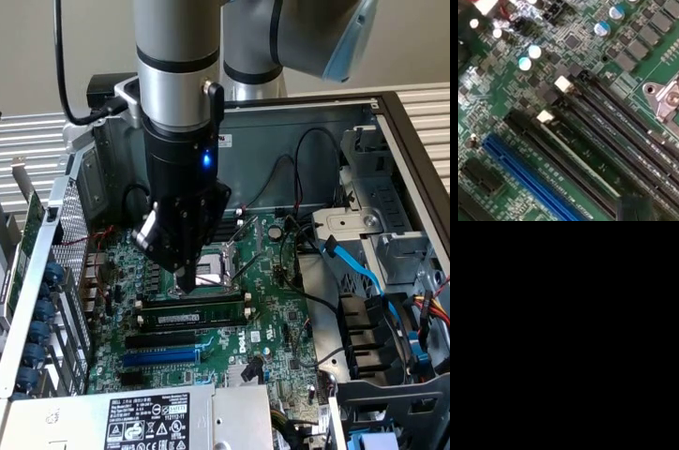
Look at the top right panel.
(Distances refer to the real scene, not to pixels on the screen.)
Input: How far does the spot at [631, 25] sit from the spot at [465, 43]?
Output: about 0.104 m
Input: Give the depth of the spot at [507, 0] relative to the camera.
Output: about 0.217 m
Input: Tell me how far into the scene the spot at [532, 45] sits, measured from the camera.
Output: about 0.220 m
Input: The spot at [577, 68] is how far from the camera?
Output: about 0.197 m
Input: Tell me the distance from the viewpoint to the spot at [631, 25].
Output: about 0.206 m
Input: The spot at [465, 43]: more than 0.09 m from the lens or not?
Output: yes
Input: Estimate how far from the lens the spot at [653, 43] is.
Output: about 0.199 m
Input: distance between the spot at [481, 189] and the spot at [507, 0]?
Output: about 0.114 m
